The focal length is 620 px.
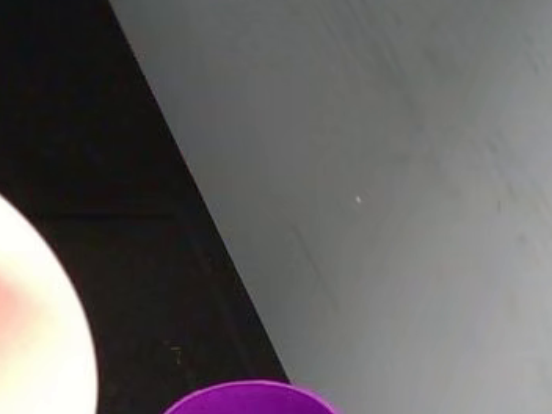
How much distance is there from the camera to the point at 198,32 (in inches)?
33.89

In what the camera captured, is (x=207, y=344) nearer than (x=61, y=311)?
No

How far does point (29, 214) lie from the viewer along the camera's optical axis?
0.337m

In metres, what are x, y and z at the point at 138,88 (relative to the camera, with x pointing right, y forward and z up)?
(-0.116, 0.518, 0.099)

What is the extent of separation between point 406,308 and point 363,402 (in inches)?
5.10

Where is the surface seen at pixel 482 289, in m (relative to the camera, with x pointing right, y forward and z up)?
(0.225, 0.701, -0.092)

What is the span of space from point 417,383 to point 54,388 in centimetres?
59.0

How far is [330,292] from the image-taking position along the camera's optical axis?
77.2cm

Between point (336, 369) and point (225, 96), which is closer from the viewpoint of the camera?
point (336, 369)

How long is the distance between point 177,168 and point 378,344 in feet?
1.226

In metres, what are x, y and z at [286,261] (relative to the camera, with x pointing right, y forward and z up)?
(0.012, 0.798, -0.070)

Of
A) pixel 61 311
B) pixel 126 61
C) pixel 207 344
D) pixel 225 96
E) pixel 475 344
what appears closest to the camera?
pixel 61 311

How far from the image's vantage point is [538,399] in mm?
674

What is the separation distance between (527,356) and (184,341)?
17.35 inches

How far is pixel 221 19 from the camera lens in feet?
2.773

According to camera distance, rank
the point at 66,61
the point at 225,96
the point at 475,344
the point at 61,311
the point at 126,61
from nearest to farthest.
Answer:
1. the point at 61,311
2. the point at 66,61
3. the point at 126,61
4. the point at 475,344
5. the point at 225,96

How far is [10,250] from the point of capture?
0.220 metres

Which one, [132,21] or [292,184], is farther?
[132,21]

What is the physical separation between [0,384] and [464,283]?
58.1 cm

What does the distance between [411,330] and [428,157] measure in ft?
0.654

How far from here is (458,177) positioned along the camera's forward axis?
0.715m

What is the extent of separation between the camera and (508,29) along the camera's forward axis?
70.0 centimetres

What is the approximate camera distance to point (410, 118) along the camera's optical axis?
73.8cm
